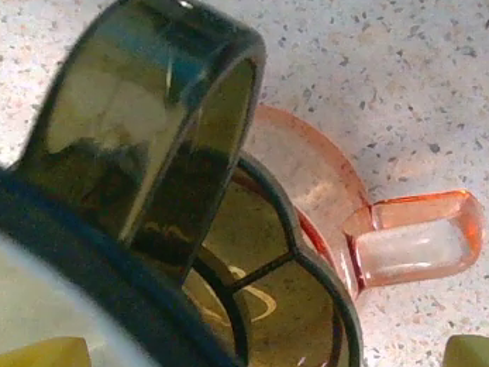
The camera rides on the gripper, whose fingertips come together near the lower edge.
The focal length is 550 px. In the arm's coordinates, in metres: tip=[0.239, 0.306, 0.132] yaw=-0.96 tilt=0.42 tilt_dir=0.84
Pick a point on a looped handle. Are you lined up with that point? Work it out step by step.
Looped handle: at (144, 119)
Going straight down, the gripper lands at: (296, 234)
Gap right in the picture ≈ -0.009 m
Gap up in the picture ≈ 0.040 m
Picture right, in the arm's axes = (cos(yaw), sin(yaw)) = (cos(-0.96), sin(-0.96)) = (0.574, -0.819)
Picture up, in the arm's axes = (-sin(yaw), cos(yaw)) = (0.819, 0.574)
Move = gap right · picture right + gap up · picture up = -0.009 · (0.574, -0.819) + 0.040 · (0.819, 0.574) = (0.028, 0.030) m
Target = tip + move = (0.239, 0.306) + (0.028, 0.030) = (0.267, 0.336) m
Distance to move = √(0.028² + 0.030²) = 0.041 m
Lined up (within 0.02 m)? 0.041 ≥ 0.02, so no
